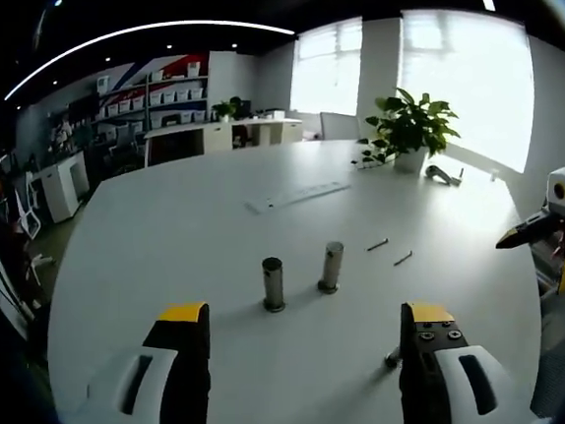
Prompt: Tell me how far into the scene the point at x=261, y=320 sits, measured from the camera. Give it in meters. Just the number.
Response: 0.202

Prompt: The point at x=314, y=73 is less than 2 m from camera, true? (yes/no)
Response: No.

